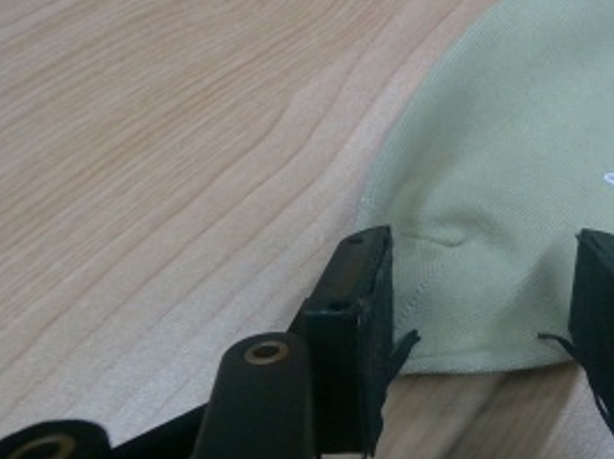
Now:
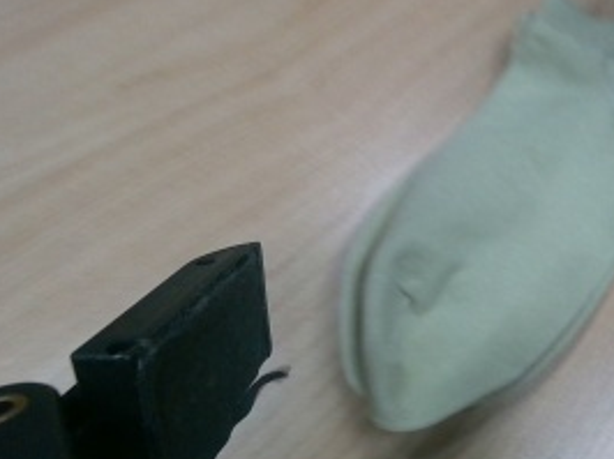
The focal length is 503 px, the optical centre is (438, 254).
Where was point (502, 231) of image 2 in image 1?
[475, 136]
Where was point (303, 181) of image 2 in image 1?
[207, 96]
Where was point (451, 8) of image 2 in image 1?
out of view
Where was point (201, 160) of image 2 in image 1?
[75, 82]
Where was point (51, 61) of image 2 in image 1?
out of view
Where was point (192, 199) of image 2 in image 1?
[62, 132]
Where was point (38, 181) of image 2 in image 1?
out of view
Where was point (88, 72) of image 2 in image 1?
out of view
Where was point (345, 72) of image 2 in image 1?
out of view
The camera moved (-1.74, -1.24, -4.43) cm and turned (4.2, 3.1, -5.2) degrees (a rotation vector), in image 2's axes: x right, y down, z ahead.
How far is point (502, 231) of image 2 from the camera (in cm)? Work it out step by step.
Same point in image 1: (475, 136)
Lens distortion: small
With the camera's turn undone = (475, 136) rotated by (-4.2, -3.1, 5.2) degrees = (456, 177)
Shift in y = 177 - 231 = -54 px
Pixels from centre = 177 - 254 = -77 px
Depth = (focal length * move down - pixels from centre * move ahead) / shift = (503 * (-1.24) - (-77) * (-4.43)) / (-54) = (-623.72 - 341.11) / (-54) = -964.83 / (-54) = 17.9 cm
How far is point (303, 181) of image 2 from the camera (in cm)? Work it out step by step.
Same point in image 1: (207, 96)
Lens distortion: small
With the camera's turn undone = (207, 96) rotated by (-4.2, -3.1, 5.2) degrees = (193, 111)
Shift in x = 193 - 303 = -110 px
Pixels from centre = 193 - 438 = -245 px
Depth = (focal length * move right - pixels from centre * move ahead) / shift = (503 * (-1.74) - (-245) * (-4.43)) / (-110) = (-875.22 - 1085.35) / (-110) = -1960.57 / (-110) = 17.8 cm
